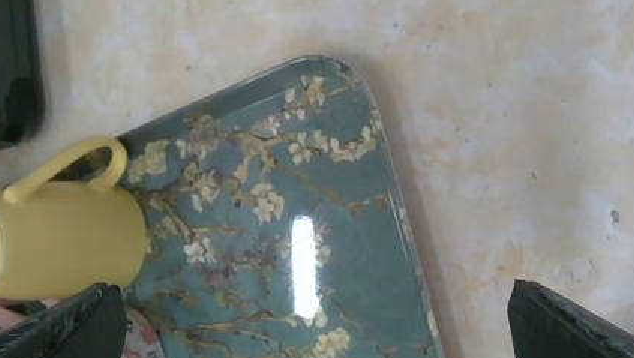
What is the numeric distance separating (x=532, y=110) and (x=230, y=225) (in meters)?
0.20

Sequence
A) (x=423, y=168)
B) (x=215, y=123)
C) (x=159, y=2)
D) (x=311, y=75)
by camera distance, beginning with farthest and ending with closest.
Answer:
(x=159, y=2), (x=215, y=123), (x=311, y=75), (x=423, y=168)

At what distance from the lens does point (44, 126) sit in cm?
52.4

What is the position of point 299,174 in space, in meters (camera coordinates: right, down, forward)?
(-0.011, -0.002, 0.402)

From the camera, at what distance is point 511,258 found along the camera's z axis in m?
0.34

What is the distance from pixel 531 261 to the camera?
338mm

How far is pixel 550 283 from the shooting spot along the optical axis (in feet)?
1.09

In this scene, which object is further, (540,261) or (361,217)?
(361,217)

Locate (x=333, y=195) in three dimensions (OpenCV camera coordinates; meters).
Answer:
(0.010, 0.010, 0.391)

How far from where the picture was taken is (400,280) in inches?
14.55

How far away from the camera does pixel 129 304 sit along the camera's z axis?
47.0cm

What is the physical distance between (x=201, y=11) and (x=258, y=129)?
0.314 ft

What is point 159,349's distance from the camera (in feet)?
1.47

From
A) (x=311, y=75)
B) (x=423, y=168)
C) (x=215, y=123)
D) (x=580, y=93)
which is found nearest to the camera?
(x=580, y=93)

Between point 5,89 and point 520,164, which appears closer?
point 520,164

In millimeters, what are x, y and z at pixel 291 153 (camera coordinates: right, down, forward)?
(-16, -15, 406)

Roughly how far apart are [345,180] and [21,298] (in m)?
0.21

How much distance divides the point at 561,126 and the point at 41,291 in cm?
32.5

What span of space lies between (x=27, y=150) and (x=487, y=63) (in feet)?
1.23

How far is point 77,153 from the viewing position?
0.42 m

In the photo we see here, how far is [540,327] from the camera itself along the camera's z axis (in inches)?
4.99

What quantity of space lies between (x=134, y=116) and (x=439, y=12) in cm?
23.5

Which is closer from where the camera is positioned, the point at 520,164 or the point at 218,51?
the point at 520,164
